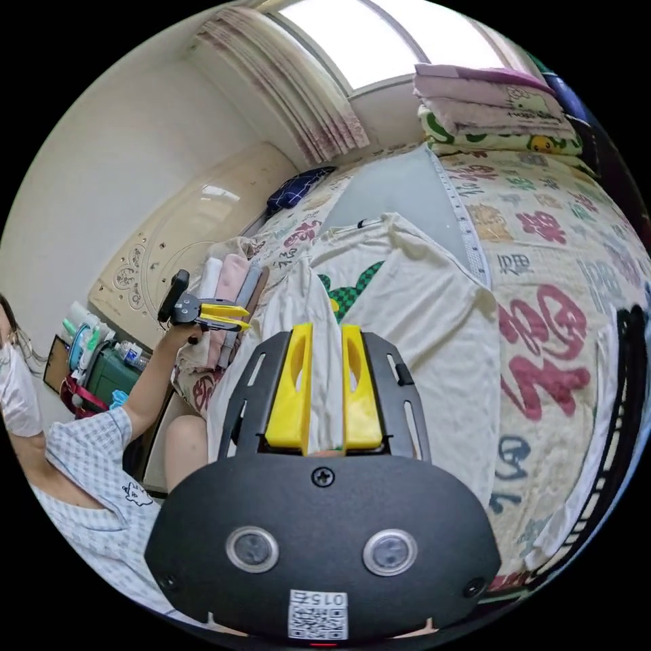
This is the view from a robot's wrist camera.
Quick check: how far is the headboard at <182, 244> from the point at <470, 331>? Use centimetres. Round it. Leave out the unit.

202

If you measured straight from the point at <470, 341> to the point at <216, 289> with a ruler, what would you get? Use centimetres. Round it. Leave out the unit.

87

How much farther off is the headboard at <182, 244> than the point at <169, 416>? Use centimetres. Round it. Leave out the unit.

54

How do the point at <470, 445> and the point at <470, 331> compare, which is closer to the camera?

point at <470, 445>

